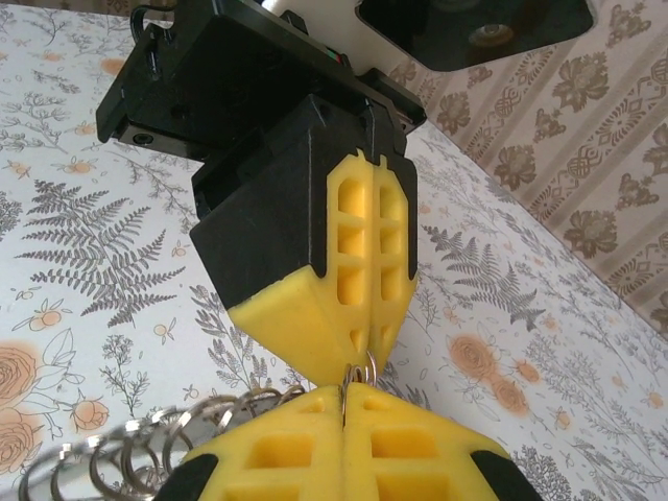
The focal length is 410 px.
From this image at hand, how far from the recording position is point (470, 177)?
582 millimetres

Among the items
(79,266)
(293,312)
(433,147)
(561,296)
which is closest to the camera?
(293,312)

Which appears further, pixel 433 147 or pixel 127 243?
pixel 433 147

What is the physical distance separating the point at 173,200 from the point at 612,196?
52.2cm

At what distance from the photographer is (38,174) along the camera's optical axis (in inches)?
13.26

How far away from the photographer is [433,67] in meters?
0.120

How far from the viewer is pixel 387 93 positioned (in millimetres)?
148

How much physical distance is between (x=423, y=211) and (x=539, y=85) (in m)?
0.264

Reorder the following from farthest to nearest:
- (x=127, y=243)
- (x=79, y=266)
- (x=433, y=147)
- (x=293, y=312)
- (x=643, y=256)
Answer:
1. (x=433, y=147)
2. (x=643, y=256)
3. (x=127, y=243)
4. (x=79, y=266)
5. (x=293, y=312)

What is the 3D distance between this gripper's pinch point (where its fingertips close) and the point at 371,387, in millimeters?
11

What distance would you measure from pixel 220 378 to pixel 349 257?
203 millimetres

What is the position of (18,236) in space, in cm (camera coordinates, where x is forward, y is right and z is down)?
(29.4, -23.3, -1.0)

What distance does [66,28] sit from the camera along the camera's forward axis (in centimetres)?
50.3

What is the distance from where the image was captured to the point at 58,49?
46.7cm

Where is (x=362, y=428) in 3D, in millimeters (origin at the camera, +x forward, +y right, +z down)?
(71, 4, 31)

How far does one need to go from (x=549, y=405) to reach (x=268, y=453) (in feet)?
1.160

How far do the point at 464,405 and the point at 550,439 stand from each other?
77 millimetres

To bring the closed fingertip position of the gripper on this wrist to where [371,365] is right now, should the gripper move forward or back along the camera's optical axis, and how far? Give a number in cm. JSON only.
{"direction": "forward", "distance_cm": 2.0}

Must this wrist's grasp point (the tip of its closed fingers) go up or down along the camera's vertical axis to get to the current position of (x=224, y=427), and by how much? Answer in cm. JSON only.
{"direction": "down", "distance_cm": 7.3}

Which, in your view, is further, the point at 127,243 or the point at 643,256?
the point at 643,256

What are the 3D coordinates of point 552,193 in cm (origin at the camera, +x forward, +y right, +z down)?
(57.4, 30.5, -8.0)

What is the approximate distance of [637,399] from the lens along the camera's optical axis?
0.390m

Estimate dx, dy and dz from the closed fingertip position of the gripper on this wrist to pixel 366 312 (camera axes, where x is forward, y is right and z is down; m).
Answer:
(0.019, 0.007, -0.019)

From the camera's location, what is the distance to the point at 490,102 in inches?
24.38

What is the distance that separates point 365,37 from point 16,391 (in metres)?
0.263

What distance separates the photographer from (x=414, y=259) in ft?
0.434

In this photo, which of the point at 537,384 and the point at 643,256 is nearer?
the point at 537,384
